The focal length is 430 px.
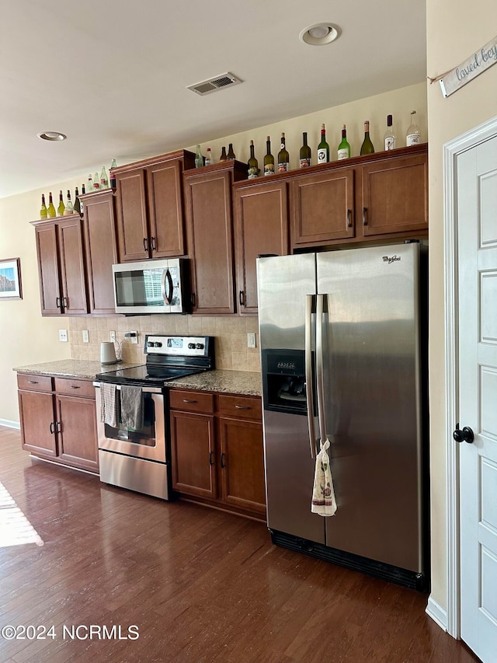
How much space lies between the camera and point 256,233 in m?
3.00

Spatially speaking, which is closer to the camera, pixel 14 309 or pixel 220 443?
pixel 220 443

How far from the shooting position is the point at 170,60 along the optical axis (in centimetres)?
233

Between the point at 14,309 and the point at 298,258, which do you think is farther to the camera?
the point at 14,309

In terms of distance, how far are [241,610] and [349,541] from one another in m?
0.66

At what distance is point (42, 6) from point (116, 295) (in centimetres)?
225

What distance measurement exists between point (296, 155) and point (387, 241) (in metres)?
1.06

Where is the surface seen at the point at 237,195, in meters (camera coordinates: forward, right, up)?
(3.08, -0.08, 0.97)

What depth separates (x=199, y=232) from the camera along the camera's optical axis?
10.8 ft

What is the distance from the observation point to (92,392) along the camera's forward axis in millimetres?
3658

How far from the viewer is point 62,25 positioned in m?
1.99

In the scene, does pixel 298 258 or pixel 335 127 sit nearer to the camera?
pixel 298 258

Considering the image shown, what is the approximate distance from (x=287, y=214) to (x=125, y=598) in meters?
2.39

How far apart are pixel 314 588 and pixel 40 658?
1288mm

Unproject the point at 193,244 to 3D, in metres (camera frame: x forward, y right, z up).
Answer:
(3.33, -0.42, 0.67)

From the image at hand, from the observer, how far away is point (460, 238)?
174 centimetres

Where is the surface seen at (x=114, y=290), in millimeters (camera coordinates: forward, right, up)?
(3840, -1189, 365)

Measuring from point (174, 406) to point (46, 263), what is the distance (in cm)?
232

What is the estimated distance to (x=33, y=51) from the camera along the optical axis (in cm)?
219

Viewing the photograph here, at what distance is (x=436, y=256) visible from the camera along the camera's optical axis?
74.0 inches

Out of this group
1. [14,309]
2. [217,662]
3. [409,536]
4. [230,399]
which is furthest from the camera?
[14,309]

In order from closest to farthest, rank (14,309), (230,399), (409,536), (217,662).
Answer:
(217,662) → (409,536) → (230,399) → (14,309)

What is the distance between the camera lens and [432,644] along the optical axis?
1.83m
